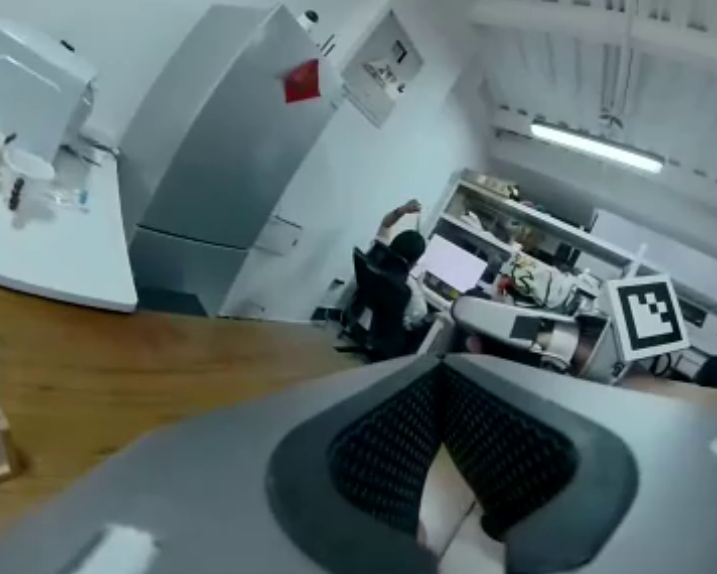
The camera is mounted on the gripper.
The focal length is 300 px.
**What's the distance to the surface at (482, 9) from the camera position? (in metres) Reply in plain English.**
Looks like 1.51 meters.

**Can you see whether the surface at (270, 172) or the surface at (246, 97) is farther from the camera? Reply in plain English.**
The surface at (270, 172).

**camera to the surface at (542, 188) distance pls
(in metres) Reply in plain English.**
The depth is 3.22 meters.

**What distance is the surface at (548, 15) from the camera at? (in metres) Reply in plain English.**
The camera is 1.20 meters from the surface at (548, 15).

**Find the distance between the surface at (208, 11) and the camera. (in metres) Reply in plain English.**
It's 0.98 meters away.

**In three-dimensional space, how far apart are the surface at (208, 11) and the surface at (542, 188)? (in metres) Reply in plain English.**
Close to 3.79 meters.

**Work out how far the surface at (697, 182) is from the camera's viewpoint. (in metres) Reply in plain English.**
The camera is 1.68 meters from the surface at (697, 182).

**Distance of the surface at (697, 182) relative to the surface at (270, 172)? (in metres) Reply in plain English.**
They're about 3.64 meters apart.

